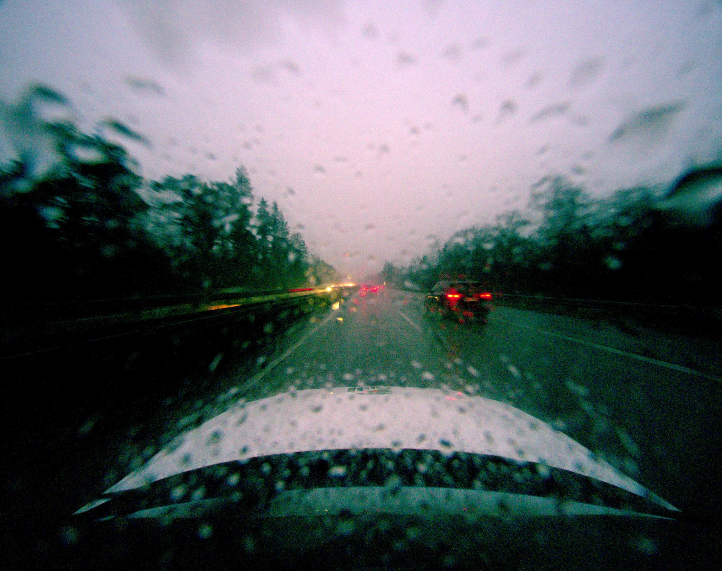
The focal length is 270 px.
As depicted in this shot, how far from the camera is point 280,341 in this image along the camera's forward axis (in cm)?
741

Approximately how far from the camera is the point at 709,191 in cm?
1557

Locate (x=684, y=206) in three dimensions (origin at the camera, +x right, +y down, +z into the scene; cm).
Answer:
(1895, -454, 1607)

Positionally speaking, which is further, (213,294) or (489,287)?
(489,287)

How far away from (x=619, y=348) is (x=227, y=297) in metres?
9.89

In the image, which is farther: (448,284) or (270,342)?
(448,284)

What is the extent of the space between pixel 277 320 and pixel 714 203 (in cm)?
2476

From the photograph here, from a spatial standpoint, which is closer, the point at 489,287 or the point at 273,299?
the point at 489,287

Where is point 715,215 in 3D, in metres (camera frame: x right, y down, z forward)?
(21.44, -4.15, 16.59)

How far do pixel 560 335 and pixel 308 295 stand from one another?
14503mm

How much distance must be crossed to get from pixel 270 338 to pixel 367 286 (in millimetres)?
22430

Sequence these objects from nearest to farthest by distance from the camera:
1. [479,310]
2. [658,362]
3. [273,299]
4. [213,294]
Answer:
1. [658,362]
2. [213,294]
3. [479,310]
4. [273,299]

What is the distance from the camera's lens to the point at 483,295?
9210 mm

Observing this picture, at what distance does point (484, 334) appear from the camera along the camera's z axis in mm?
9215

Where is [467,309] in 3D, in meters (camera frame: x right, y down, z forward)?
(3.46, 0.84, 9.20)

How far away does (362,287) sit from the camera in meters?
29.6

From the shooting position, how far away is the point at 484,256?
9249 mm

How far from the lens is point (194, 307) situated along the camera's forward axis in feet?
21.6

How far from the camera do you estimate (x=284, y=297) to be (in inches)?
525

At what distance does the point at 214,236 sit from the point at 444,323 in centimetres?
4804

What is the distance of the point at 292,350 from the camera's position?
6490 mm

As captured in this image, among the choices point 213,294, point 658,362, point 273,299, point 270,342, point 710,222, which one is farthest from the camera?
point 710,222

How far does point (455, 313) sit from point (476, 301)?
31.8 inches
